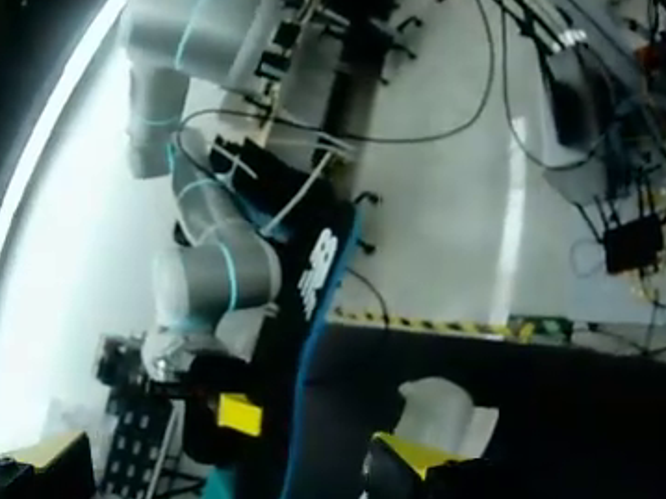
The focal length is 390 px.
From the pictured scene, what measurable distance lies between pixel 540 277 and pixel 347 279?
1463 millimetres

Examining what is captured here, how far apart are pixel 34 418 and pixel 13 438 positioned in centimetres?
33.0

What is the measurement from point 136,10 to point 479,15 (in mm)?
2479

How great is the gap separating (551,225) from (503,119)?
2.210 feet

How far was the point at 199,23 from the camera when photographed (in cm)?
38.4

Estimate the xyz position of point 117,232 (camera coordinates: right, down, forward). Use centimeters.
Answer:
(-176.3, -16.9, 289.9)

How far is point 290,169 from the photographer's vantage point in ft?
7.902

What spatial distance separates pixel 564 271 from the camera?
3.809ft

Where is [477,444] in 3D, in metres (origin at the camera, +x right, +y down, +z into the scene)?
(0.184, 0.217, 0.401)

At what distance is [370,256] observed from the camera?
2.428 meters

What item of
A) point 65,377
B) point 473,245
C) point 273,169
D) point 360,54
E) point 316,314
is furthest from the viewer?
point 360,54

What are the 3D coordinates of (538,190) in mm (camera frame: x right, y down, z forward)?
(829, -246, 1393)

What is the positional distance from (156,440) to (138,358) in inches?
26.00

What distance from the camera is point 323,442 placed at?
71.5cm

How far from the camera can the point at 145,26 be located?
0.368 meters

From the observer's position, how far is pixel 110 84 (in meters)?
2.987

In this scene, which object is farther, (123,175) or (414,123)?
(123,175)

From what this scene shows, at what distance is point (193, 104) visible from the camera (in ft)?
10.863

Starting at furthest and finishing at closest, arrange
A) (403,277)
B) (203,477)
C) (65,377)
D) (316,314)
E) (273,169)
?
1. (203,477)
2. (65,377)
3. (273,169)
4. (403,277)
5. (316,314)

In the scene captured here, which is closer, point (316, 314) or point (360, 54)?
point (316, 314)

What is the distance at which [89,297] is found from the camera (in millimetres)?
2736

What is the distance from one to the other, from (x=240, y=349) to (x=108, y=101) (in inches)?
101.64
